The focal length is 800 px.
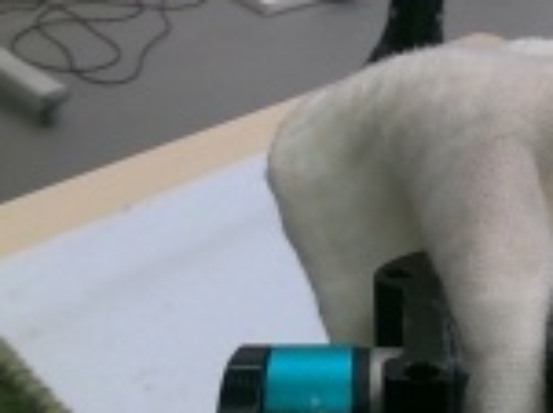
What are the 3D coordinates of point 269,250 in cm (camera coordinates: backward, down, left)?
(-50.3, 2.8, 0.3)

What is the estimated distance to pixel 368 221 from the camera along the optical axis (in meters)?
0.131

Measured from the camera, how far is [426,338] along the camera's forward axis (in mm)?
84

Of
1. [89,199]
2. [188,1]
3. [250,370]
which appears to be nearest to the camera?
[250,370]

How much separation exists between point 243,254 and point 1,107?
153.3 cm

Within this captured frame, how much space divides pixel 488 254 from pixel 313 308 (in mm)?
371

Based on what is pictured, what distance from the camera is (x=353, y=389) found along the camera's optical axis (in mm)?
83

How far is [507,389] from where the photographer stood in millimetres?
84

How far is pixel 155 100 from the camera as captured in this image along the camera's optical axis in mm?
1976

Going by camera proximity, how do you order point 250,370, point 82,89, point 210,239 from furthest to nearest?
point 82,89 > point 210,239 > point 250,370

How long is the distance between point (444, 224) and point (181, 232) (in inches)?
16.44

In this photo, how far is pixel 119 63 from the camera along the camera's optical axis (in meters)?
2.113

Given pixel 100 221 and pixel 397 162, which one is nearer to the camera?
pixel 397 162

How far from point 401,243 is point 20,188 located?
1.603 m

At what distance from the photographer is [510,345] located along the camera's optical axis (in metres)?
0.087

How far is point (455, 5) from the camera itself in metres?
2.585

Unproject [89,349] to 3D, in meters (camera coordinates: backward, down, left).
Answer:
(-0.429, 0.075, 0.096)

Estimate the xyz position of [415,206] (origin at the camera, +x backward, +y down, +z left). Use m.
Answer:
(-0.119, 0.000, -0.021)

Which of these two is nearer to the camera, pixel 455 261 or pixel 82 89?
pixel 455 261

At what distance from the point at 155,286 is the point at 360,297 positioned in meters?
0.348

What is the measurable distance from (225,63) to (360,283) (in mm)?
2061

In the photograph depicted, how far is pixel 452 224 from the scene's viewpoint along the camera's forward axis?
102 millimetres
